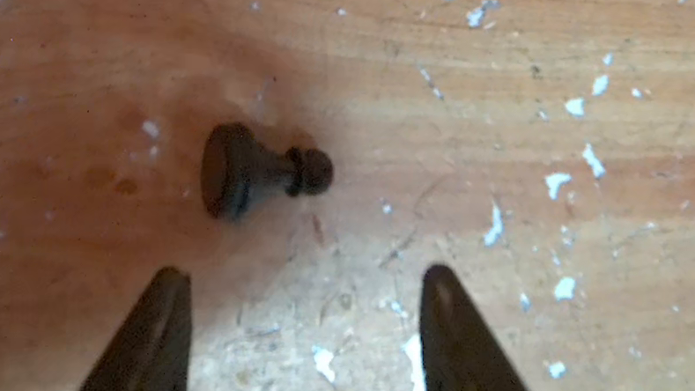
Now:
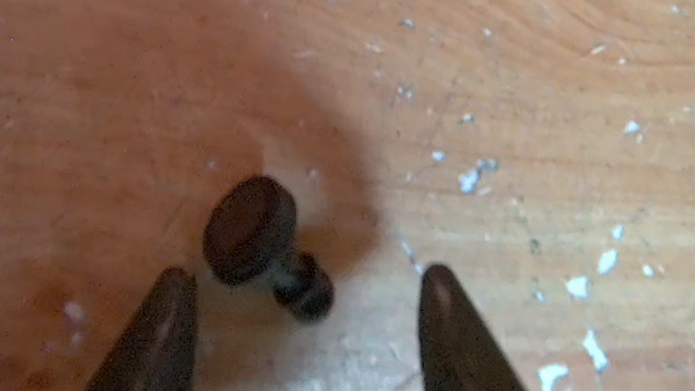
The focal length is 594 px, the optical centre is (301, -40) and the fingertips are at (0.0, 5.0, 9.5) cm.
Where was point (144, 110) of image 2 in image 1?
out of view
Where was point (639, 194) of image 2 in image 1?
[625, 27]
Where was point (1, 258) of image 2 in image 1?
[87, 85]
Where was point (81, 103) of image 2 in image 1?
out of view
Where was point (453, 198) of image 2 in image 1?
[462, 32]
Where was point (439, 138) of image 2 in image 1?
out of view
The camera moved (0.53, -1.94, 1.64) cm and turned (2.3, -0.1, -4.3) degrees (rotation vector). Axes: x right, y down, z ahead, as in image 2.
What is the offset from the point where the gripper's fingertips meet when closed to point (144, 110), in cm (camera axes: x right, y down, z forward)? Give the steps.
Same point in image 1: out of view, so can't triangulate
Estimated depth ≈ 9.5 cm
Right of the camera = (x − centre x) × depth ÷ focal length = (144 − 301) × 9.5 ÷ 594 = -2.5 cm
Down from the camera = (y − centre y) × depth ÷ focal length = (110 − (-40)) × 9.5 ÷ 594 = 2.4 cm
Offset = (right, down, depth) − fingertips = (-2.5, 2.4, 9.5) − (0.0, 5.0, 9.5) = (-2.5, -2.6, 0.0) cm
Between the fingers? no
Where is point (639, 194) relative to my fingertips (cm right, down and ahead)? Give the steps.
Same point in image 1: (625, 27)
Lens distortion: small
Without the rotation = (625, 27) rotated by (-2.3, 0.1, 4.3) degrees = (621, 76)
Parallax in y = 76 − 194 = -118 px
Pixels from centre = 76 − (-40) = 116 px
Depth = (focal length × move down − pixels from centre × move ahead) ÷ parallax = (594 × (-1.94) − 116 × 1.64) ÷ (-118) = (-1152.36 − 190.24) ÷ (-118) = -1342.6 ÷ (-118) = 11.4 cm
Right of the camera ≈ 6.5 cm
Down from the camera ≈ 4.2 cm
Offset = (right, down, depth) − fingertips = (6.5, 4.2, 11.4) − (0.0, 5.0, 9.5) = (6.5, -0.8, 1.9) cm
Between the fingers? no
